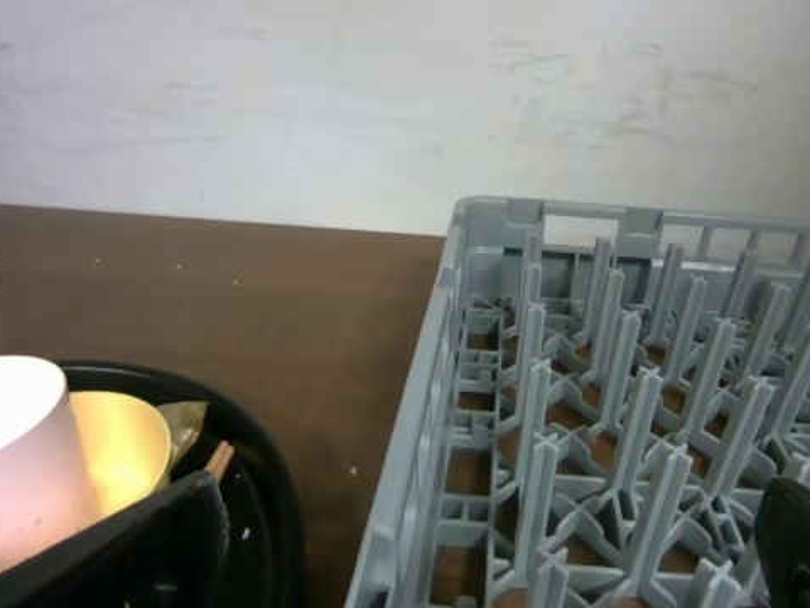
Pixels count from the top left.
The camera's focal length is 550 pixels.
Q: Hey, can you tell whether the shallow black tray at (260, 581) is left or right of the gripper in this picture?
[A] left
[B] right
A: A
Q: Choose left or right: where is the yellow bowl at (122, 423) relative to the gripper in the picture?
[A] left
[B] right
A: A
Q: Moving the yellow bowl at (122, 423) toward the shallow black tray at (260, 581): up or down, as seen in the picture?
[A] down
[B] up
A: A
